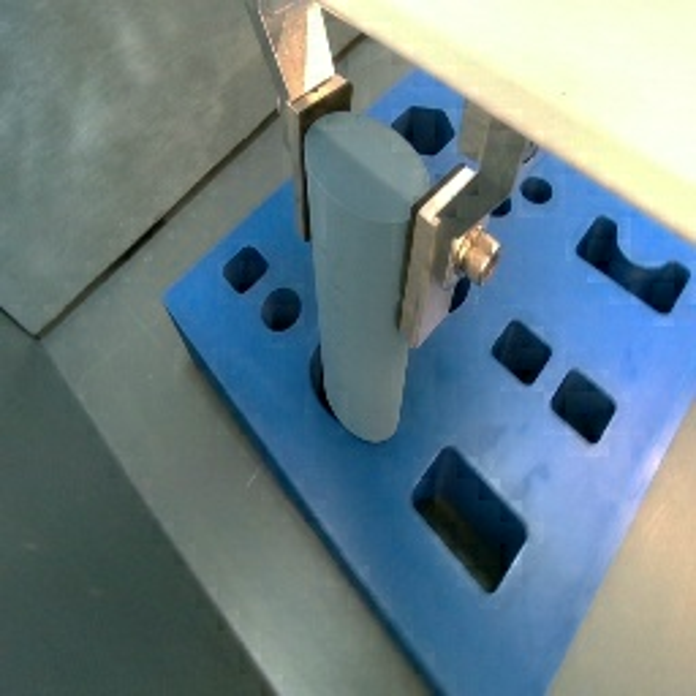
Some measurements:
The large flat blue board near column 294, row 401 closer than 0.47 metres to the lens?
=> yes
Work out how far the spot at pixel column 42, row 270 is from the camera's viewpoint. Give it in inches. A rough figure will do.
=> approximately 12 inches
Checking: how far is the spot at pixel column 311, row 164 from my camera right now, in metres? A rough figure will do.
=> approximately 0.13 metres
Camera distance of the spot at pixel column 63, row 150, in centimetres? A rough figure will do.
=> approximately 30 centimetres
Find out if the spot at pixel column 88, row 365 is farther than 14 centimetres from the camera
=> yes
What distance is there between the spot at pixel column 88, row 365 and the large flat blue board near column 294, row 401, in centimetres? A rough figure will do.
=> approximately 17 centimetres
